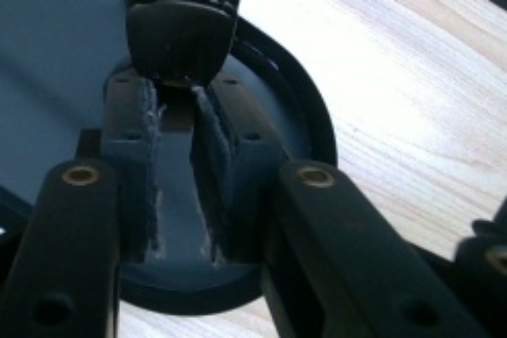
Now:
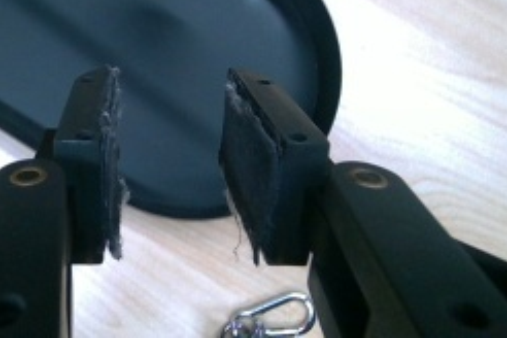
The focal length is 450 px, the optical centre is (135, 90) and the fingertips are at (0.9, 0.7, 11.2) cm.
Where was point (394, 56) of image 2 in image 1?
[384, 137]
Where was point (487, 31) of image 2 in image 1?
[474, 115]
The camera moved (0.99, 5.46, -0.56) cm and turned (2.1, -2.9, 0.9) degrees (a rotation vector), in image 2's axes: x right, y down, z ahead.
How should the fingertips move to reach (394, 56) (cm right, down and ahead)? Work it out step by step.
In image 1: (384, 137)
Lens distortion: small
Without the rotation = (384, 137) rotated by (-2.1, 2.9, -0.9) degrees = (417, 151)
Shift in y = 151 − 56 = 95 px
Pixels from centre = 151 − 90 = 61 px
Depth = (focal length × move down − pixels from centre × move ahead) ÷ shift = (450 × 5.46 − 61 × (-0.56)) ÷ 95 = (2457 − (-34.16)) ÷ 95 = 2491.16 ÷ 95 = 26.2 cm
Right of the camera = (x − centre x) × depth ÷ focal length = (394 − 135) × 26.2 ÷ 450 = 15.1 cm
Down from the camera = (y − centre y) × depth ÷ focal length = (56 − 90) × 26.2 ÷ 450 = -2.0 cm
Offset = (right, down, depth) − fingertips = (15.1, -2.0, 26.2) − (0.9, 0.7, 11.2) = (14.2, -2.7, 15.0) cm
Is that point where the fingertips would close? no
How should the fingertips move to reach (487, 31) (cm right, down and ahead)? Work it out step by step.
In image 1: (474, 115)
Lens distortion: small
Without the rotation = (474, 115) rotated by (-2.1, 2.9, -0.9) degrees = (513, 127)
Shift in y = 127 − 31 = 96 px
Pixels from centre = 127 − 90 = 37 px
Depth = (focal length × move down − pixels from centre × move ahead) ÷ shift = (450 × 5.46 − 37 × (-0.56)) ÷ 96 = (2457 − (-20.72)) ÷ 96 = 2477.72 ÷ 96 = 25.8 cm
Right of the camera ≈ 20.4 cm
Down from the camera ≈ -3.4 cm
Offset = (right, down, depth) − fingertips = (20.4, -3.4, 25.8) − (0.9, 0.7, 11.2) = (19.5, -4.1, 14.6) cm
Is that point where the fingertips would close? no
